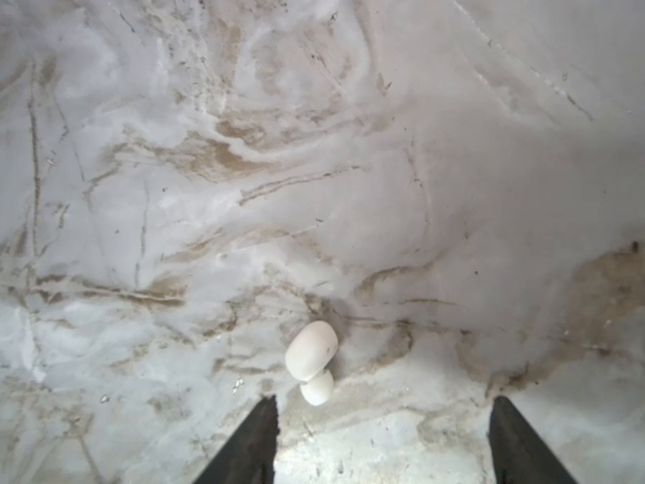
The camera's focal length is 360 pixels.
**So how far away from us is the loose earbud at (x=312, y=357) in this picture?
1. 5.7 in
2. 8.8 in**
1.

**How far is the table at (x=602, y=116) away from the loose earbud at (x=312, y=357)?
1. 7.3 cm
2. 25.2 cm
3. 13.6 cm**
3.

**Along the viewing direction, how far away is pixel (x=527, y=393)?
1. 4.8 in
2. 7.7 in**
1.

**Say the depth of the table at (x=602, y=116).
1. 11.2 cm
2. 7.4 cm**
1.

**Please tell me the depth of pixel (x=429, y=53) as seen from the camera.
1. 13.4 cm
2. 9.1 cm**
1.

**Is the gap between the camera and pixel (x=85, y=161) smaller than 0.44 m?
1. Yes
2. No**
1.

